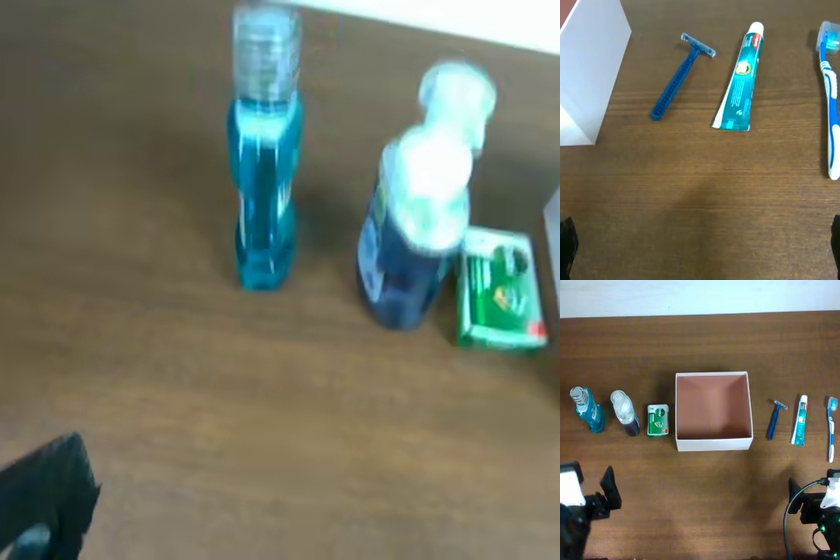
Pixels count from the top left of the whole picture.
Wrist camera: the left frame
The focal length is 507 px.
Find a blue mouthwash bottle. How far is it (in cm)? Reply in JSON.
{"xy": [264, 156], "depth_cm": 25.4}
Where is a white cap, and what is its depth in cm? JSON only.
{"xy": [461, 95], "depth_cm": 24.5}
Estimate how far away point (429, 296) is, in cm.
32.2
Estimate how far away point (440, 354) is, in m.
0.341
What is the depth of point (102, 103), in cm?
43.9
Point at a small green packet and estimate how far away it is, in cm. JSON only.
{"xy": [498, 288], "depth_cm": 34.4}
